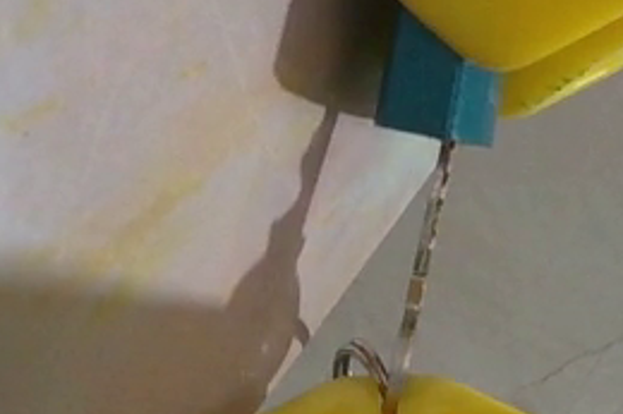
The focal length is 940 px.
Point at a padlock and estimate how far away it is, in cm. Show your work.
Position in the image: (430, 89)
Endpoints: (387, 66), (499, 93)
Apparent size = √((499 - 387)² + (93 - 66)²) = 115 px
Actual size ≈ 1.1 cm
Depth = focal length × actual size / apparent size = 940 × 1.1 / 115 = 9.0 cm
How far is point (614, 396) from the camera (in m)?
0.25
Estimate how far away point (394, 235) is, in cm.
25.5
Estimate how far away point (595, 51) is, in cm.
9.0
